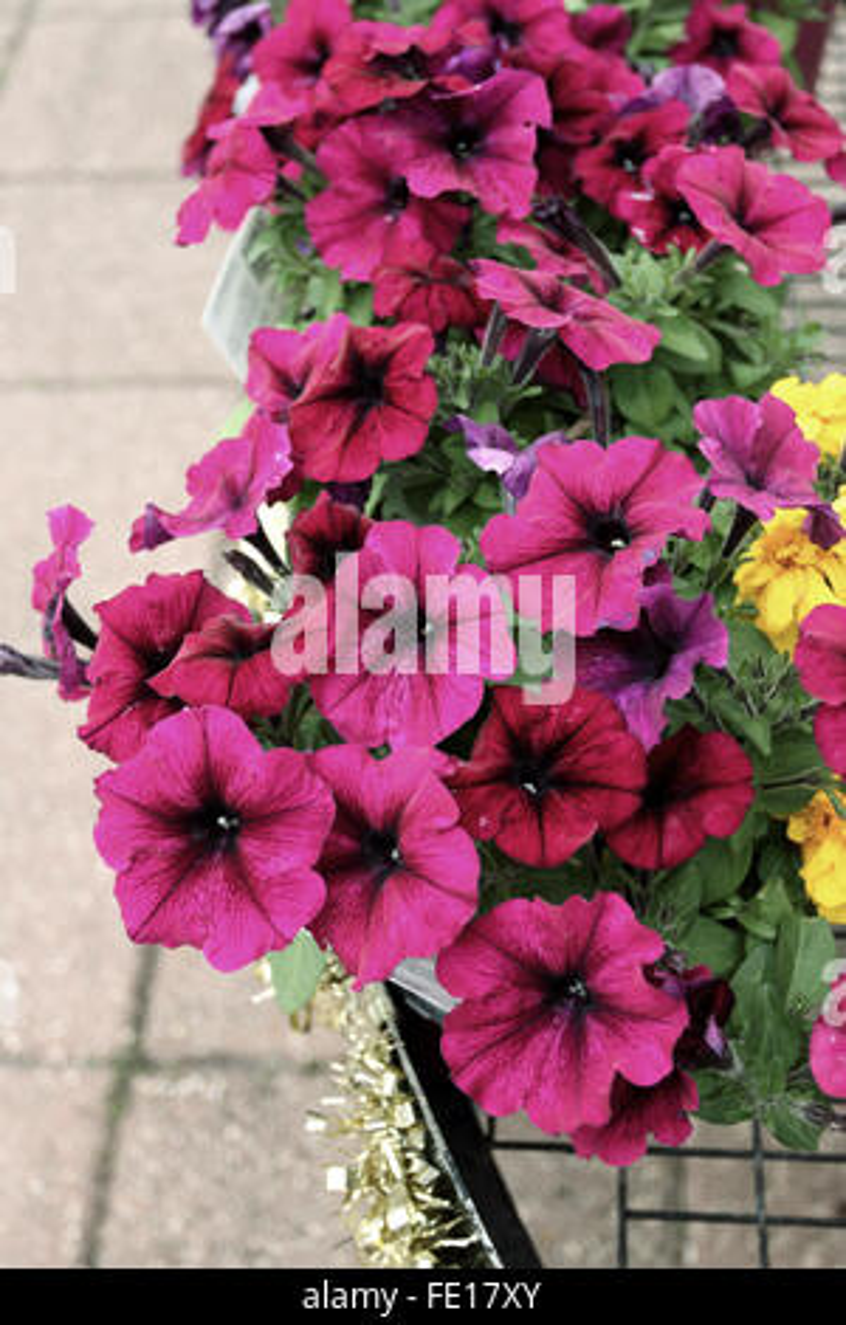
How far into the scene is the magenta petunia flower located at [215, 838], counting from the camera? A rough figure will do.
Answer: 68 cm
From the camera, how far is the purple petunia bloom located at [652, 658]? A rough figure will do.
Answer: 71 cm
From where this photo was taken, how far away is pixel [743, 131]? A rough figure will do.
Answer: 92 cm
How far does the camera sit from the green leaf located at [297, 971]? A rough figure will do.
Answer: 76 cm
